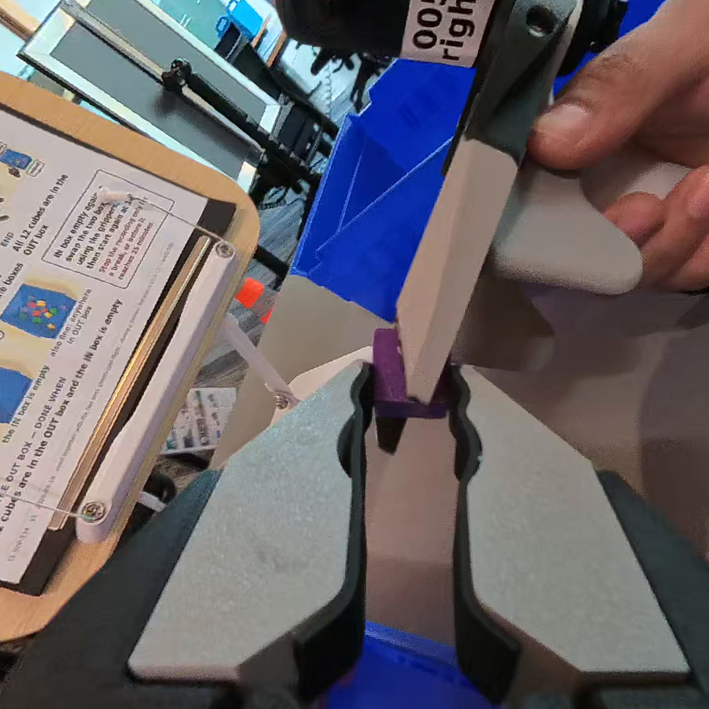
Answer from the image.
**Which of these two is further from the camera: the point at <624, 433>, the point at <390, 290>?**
The point at <390, 290>.

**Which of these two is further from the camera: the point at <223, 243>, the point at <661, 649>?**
The point at <223, 243>.

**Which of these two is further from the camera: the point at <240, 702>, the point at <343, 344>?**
The point at <343, 344>.

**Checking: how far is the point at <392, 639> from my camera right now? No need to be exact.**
15 centimetres.

